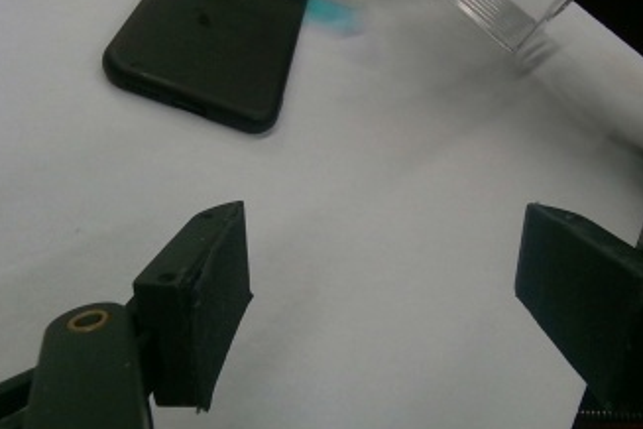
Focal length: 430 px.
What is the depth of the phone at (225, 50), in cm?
19.6
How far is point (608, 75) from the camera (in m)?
0.418
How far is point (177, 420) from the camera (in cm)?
12.9
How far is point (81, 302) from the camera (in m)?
0.135
